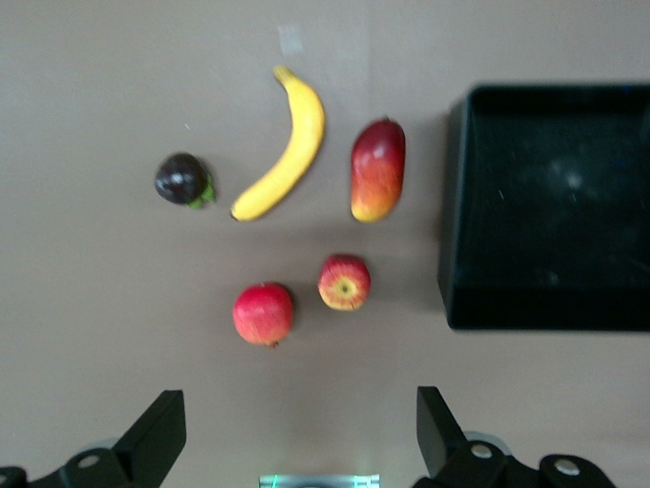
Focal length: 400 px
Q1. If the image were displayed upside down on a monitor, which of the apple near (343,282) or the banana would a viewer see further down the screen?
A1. the banana

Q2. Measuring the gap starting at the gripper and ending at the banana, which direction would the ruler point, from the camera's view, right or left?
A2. left

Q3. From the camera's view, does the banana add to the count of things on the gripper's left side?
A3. yes

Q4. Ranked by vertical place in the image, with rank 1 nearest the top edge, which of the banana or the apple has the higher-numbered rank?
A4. the apple

